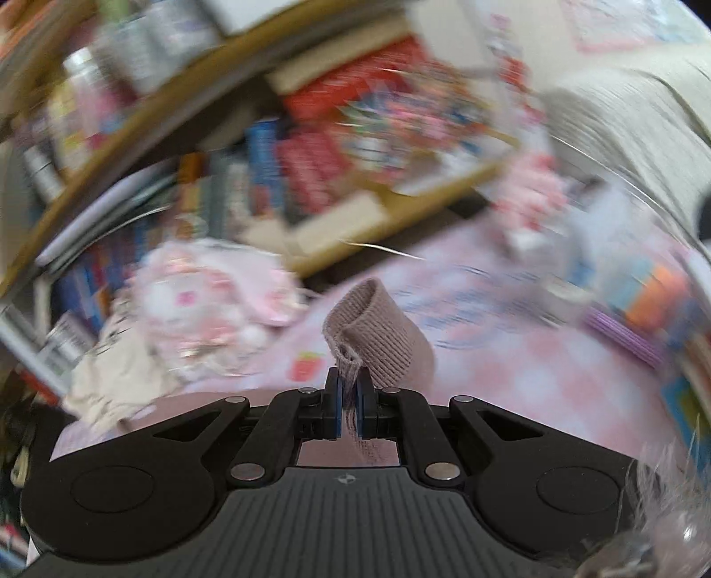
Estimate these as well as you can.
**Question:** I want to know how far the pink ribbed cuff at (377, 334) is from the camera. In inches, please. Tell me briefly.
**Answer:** Close to 5.9 inches.

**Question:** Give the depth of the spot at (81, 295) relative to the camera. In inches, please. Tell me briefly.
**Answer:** Maybe 19.2 inches.

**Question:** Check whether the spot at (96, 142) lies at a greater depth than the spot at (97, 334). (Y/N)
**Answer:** N

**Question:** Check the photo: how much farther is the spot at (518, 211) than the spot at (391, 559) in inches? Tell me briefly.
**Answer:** Close to 10.9 inches.

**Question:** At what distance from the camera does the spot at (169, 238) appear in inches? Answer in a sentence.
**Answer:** The depth is 18.3 inches.

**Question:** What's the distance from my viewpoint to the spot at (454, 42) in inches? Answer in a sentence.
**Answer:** I'd estimate 12.6 inches.

